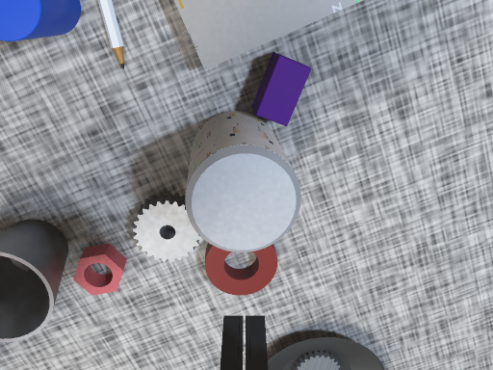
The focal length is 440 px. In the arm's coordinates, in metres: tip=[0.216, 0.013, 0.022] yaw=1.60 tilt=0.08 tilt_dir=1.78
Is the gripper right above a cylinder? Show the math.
Cylinder: at (37, 18)
Where the gripper would land: (230, 207)
Gap right in the image ≈ -0.110 m
Gap up in the image ≈ 0.109 m
Image right, in the arm's axes = (cos(yaw), sin(yaw)) = (cos(1.60), sin(1.60)) = (-0.029, 1.000)
Image up, in the arm's axes = (-sin(yaw), cos(yaw)) = (-1.000, -0.029)
Move = gap right × image right + gap up × image up = -0.110 × (-0.029, 1.000) + 0.109 × (-1.000, -0.029) = (-0.106, -0.113) m
Target = tip + move = (0.216, 0.013) + (-0.106, -0.113) = (0.110, -0.100) m
Distance to move = √((-0.106)² + (-0.113)²) = 0.155 m
Lined up (within 0.02 m)? 0.155 ≥ 0.02, so no
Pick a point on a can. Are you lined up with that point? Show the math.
Can: at (240, 184)
Where the gripper would land: (230, 207)
Gap right in the image ≈ 0.006 m
Gap up in the image ≈ 0.015 m
Image right, in the arm's axes = (cos(yaw), sin(yaw)) = (cos(1.60), sin(1.60)) = (-0.029, 1.000)
Image up, in the arm's axes = (-sin(yaw), cos(yaw)) = (-1.000, -0.029)
Move = gap right × image right + gap up × image up = 0.006 × (-0.029, 1.000) + 0.015 × (-1.000, -0.029) = (-0.015, 0.006) m
Target = tip + move = (0.216, 0.013) + (-0.015, 0.006) = (0.201, 0.019) m
Distance to move = √((-0.015)² + 0.006²) = 0.016 m
Lined up (within 0.02 m)? 0.016 < 0.02, so yes
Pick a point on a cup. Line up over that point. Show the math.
Cup: at (23, 283)
Where the gripper would land: (230, 207)
Gap right in the image ≈ -0.178 m
Gap up in the image ≈ -0.109 m
Image right, in the arm's axes = (cos(yaw), sin(yaw)) = (cos(1.60), sin(1.60)) = (-0.029, 1.000)
Image up, in the arm's axes = (-sin(yaw), cos(yaw)) = (-1.000, -0.029)
Move = gap right × image right + gap up × image up = -0.178 × (-0.029, 1.000) + (-0.109) × (-1.000, -0.029) = (0.114, -0.175) m
Target = tip + move = (0.216, 0.013) + (0.114, -0.175) = (0.330, -0.162) m
Distance to move = √(0.114² + (-0.175)²) = 0.209 m
Lined up already (within 0.02 m)? 0.209 ≥ 0.02, so no
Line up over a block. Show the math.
Block: at (280, 89)
Where the gripper would land: (230, 207)
Gap right in the image ≈ 0.041 m
Gap up in the image ≈ 0.062 m
Image right, in the arm's axes = (cos(yaw), sin(yaw)) = (cos(1.60), sin(1.60)) = (-0.029, 1.000)
Image up, in the arm's axes = (-sin(yaw), cos(yaw)) = (-1.000, -0.029)
Move = gap right × image right + gap up × image up = 0.041 × (-0.029, 1.000) + 0.062 × (-1.000, -0.029) = (-0.063, 0.039) m
Target = tip + move = (0.216, 0.013) + (-0.063, 0.039) = (0.153, 0.052) m
Distance to move = √((-0.063)² + 0.039²) = 0.074 m
Lined up already (within 0.02 m)? 0.074 ≥ 0.02, so no
